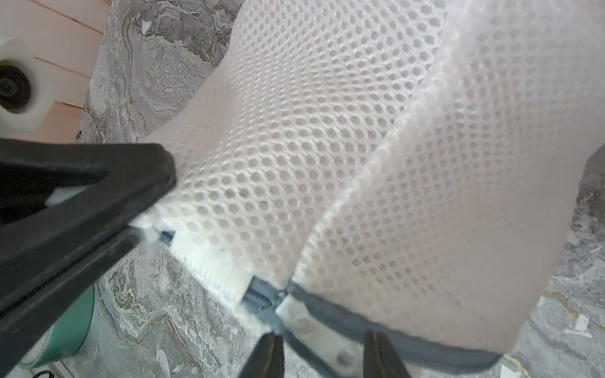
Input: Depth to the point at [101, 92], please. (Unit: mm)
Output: 480 mm
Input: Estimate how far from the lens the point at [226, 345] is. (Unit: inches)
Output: 12.2 in
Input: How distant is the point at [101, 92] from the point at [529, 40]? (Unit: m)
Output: 0.526 m
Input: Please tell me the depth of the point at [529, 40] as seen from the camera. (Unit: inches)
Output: 3.4 in
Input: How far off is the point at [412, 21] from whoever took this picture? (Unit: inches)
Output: 3.7 in
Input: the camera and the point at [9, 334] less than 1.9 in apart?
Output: no
